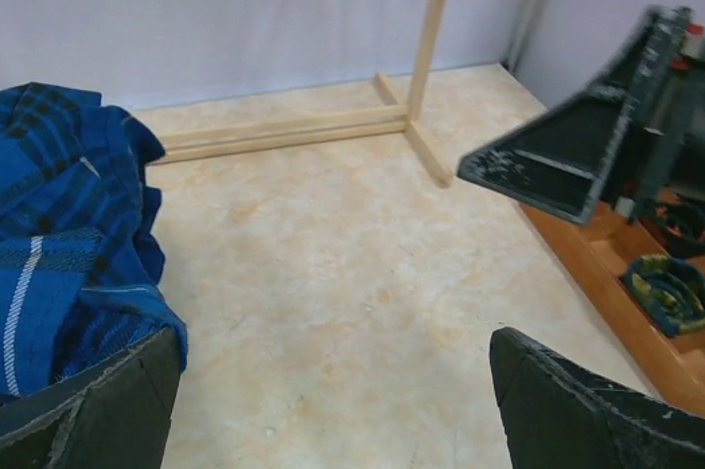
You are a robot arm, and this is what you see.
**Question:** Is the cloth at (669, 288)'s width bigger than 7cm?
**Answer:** Yes

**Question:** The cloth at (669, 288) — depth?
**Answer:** 0.557m

